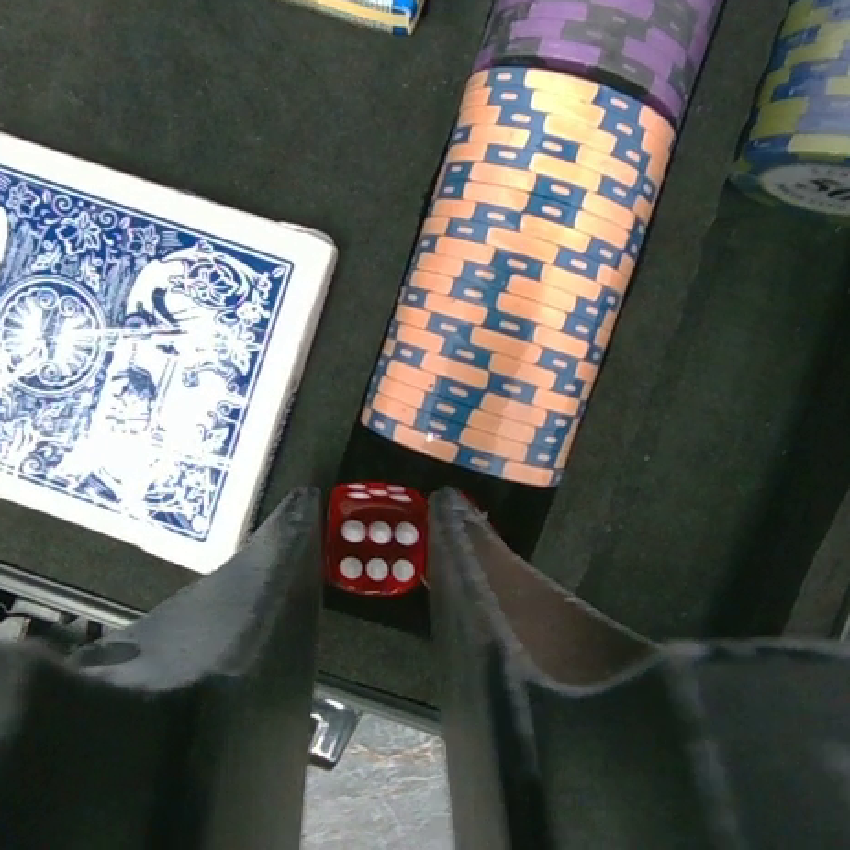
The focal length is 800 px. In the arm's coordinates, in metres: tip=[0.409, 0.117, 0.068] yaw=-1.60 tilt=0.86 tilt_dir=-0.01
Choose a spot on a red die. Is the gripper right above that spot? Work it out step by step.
Red die: pixel (373, 551)
Going straight down, the gripper lands at: (375, 498)
Offset right in the image ≈ -0.001 m
Offset up in the image ≈ -0.010 m
Image right, in the arm's axes = (cos(yaw), sin(yaw)) = (cos(-1.60), sin(-1.60)) = (-0.029, -1.000)
Image up, in the arm's axes = (-sin(yaw), cos(yaw)) = (1.000, -0.029)
Move = offset right * image right + offset up * image up = -0.001 * (-0.029, -1.000) + (-0.010) * (1.000, -0.029) = (-0.010, 0.001) m
Target = tip + move = (0.409, 0.117) + (-0.010, 0.001) = (0.399, 0.118) m
Distance to move = sqrt((-0.010)^2 + 0.001^2) = 0.010 m
Lined up (within 0.02 m)? 0.010 < 0.02, so yes
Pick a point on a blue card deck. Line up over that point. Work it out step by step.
Blue card deck: pixel (65, 322)
Going straight down, the gripper lands at: (375, 498)
Offset right in the image ≈ -0.057 m
Offset up in the image ≈ 0.033 m
Image right, in the arm's axes = (cos(yaw), sin(yaw)) = (cos(-1.60), sin(-1.60)) = (-0.029, -1.000)
Image up, in the arm's axes = (-sin(yaw), cos(yaw)) = (1.000, -0.029)
Move = offset right * image right + offset up * image up = -0.057 * (-0.029, -1.000) + 0.033 * (1.000, -0.029) = (0.035, 0.056) m
Target = tip + move = (0.409, 0.117) + (0.035, 0.056) = (0.444, 0.173) m
Distance to move = sqrt(0.035^2 + 0.056^2) = 0.066 m
Lined up to begin with (within 0.02 m)? 0.066 >= 0.02, so no
